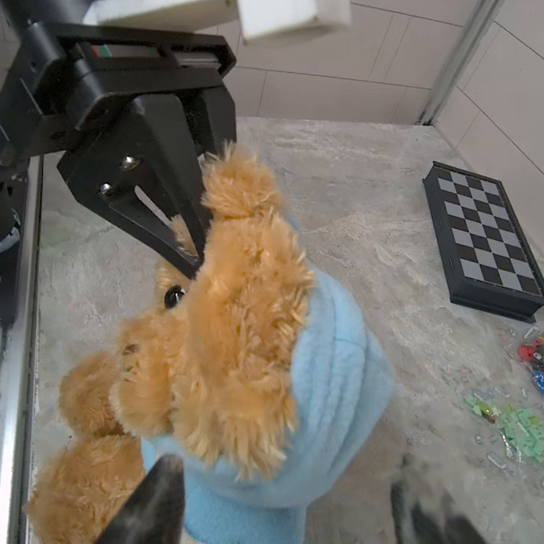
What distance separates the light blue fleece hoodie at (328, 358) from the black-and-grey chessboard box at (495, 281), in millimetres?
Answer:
464
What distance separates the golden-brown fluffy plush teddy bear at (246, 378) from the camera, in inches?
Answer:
5.5
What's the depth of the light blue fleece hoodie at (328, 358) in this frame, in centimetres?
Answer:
14.6
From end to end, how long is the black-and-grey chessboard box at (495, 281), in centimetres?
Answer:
25.5
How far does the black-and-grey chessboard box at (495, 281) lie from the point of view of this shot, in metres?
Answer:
0.531
